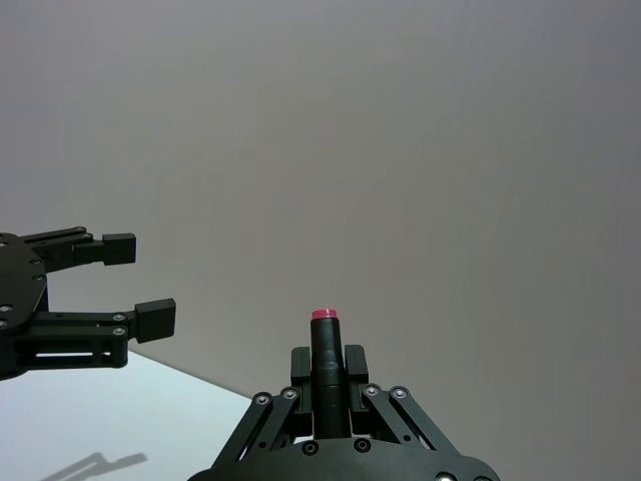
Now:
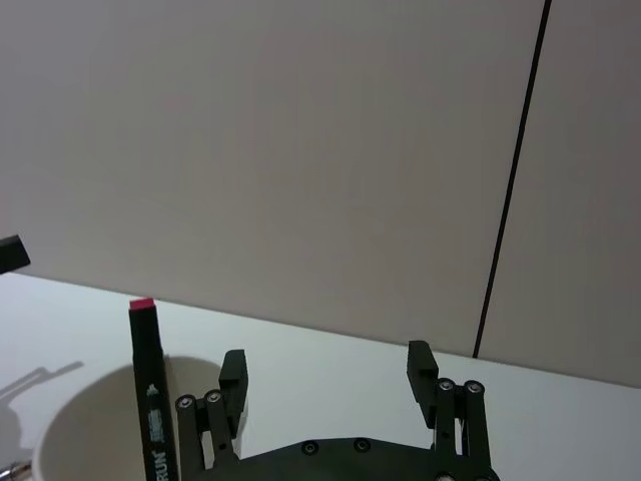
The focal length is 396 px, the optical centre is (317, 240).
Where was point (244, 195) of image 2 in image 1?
[363, 291]
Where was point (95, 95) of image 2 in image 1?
[227, 165]
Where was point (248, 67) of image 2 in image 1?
[404, 162]
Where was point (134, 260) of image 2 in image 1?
[212, 338]
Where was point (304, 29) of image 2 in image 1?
[476, 134]
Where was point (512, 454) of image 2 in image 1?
out of view
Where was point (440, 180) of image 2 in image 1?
[608, 313]
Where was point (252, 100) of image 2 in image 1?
[399, 195]
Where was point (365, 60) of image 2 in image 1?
[539, 173]
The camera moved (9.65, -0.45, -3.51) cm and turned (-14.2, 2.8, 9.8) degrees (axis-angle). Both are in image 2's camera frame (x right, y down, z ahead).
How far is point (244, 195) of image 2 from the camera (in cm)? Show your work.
Same point in image 1: (363, 291)
Lens distortion: small
Corrected for the turn = (363, 291) rotated by (14.2, -2.8, -9.8) degrees = (343, 186)
Parallax in x = 343 − 244 = 99 px
Pixels from centre = 343 − 317 = 26 px
Depth = (focal length × move right − pixels from centre × move ahead) ÷ parallax = (396 × 9.65 − 26 × (-3.51)) ÷ 99 = (3821.4 − (-91.26)) ÷ 99 = 3912.66 ÷ 99 = 39.5 cm
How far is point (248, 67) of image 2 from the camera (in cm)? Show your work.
Same point in image 1: (404, 162)
Lens distortion: small
Corrected for the turn = (404, 162) rotated by (14.2, -2.8, -9.8) degrees = (366, 40)
Parallax in x = 366 − 248 = 118 px
Pixels from centre = 366 − 317 = 49 px
Depth = (focal length × move right − pixels from centre × move ahead) ÷ parallax = (396 × 9.65 − 49 × (-3.51)) ÷ 118 = (3821.4 − (-171.99)) ÷ 118 = 3993.39 ÷ 118 = 33.8 cm
